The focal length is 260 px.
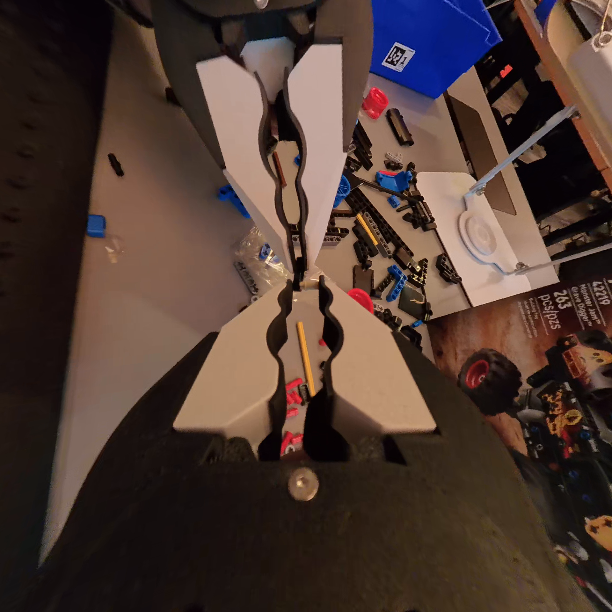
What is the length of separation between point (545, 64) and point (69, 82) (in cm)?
213.9

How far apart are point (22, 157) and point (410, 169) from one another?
0.380 meters

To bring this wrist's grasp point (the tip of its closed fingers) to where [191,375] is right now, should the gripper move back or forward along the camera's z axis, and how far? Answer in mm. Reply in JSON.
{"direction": "back", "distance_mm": 76}

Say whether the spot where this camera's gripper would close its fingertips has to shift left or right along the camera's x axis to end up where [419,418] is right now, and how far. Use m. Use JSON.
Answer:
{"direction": "right", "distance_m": 0.028}

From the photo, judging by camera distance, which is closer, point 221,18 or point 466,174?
point 221,18

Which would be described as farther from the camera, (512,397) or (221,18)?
(512,397)

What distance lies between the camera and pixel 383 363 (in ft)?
0.267

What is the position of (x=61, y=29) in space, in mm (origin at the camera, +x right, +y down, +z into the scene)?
(-175, -198, 184)

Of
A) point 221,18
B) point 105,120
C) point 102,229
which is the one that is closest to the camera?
point 221,18

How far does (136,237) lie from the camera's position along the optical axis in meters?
0.183

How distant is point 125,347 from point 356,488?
0.547 ft

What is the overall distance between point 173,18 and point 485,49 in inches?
20.09

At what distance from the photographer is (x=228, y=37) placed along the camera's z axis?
4.18 inches

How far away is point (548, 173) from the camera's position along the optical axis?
1574 mm

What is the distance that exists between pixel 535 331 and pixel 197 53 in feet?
0.888

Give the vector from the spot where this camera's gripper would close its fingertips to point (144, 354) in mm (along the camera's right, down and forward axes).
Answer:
(-104, 46, 12)

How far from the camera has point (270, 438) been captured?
0.589ft

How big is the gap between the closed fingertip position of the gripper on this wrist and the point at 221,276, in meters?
0.084

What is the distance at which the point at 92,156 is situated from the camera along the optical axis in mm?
182

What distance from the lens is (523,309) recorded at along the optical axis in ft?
0.672

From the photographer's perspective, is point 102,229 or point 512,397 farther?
point 512,397

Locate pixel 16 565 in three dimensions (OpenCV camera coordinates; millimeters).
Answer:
(-126, 113, 111)

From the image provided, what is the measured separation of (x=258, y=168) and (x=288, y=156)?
170 mm

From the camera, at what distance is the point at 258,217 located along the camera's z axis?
0.136m

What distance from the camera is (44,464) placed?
0.415 ft

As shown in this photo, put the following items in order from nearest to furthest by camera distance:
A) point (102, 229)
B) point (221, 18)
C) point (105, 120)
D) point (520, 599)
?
point (520, 599), point (221, 18), point (102, 229), point (105, 120)

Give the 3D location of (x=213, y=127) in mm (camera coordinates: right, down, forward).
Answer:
(-42, -82, 118)
